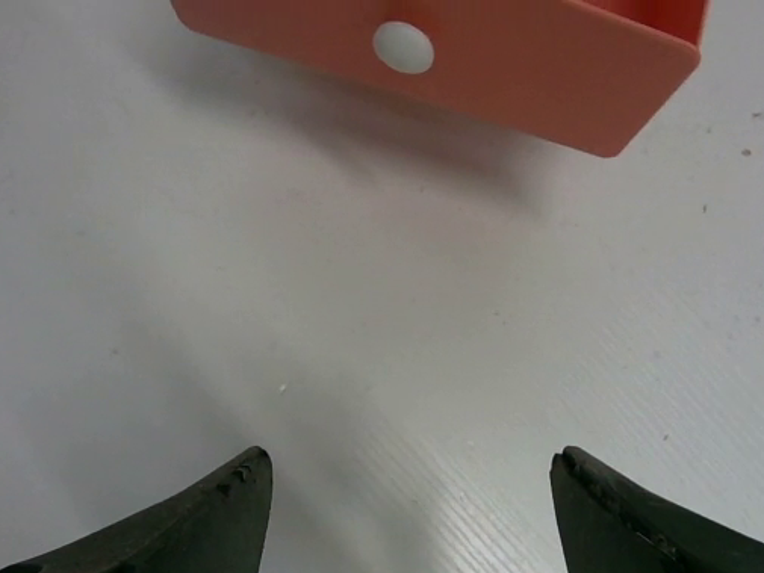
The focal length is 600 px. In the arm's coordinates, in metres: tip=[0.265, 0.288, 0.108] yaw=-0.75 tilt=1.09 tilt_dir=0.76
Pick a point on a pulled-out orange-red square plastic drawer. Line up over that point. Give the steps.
Pulled-out orange-red square plastic drawer: pixel (568, 71)
Spot straight below the gripper: (385, 486)
Offset right in the picture ≈ 0.056 m
Offset up in the picture ≈ 0.131 m
Picture right, in the arm's axes = (cos(yaw), sin(yaw)) = (cos(-0.75), sin(-0.75)) = (0.732, -0.682)
Picture up, in the arm's axes = (-sin(yaw), cos(yaw)) = (0.682, 0.732)
Move = offset right × picture right + offset up × picture up = 0.056 × (0.732, -0.682) + 0.131 × (0.682, 0.732) = (0.130, 0.058) m
Goal = tip + move = (0.265, 0.288) + (0.130, 0.058) = (0.395, 0.346) m
Distance to move = √(0.130² + 0.058²) = 0.142 m
Lined up already (within 0.02 m)? 0.142 ≥ 0.02, so no
